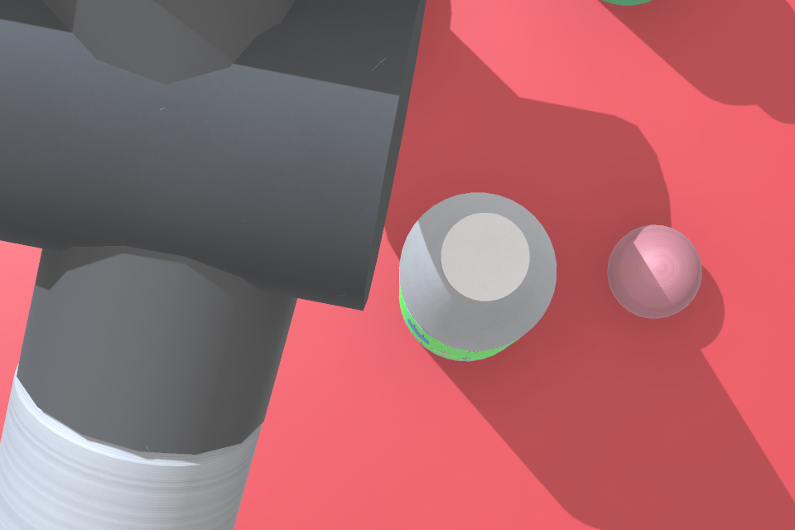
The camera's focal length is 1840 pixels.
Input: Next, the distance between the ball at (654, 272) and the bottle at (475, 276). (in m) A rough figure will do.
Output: 0.16 m
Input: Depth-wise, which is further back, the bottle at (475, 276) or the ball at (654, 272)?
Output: the ball
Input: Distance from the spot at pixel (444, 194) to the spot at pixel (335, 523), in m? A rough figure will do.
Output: 0.15 m
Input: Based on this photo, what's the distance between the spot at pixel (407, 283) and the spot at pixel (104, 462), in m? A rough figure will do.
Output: 0.29 m
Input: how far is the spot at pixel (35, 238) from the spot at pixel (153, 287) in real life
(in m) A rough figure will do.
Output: 0.03 m
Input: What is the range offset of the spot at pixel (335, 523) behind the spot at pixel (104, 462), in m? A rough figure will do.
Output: 0.40 m
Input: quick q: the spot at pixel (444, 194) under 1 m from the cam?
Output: yes
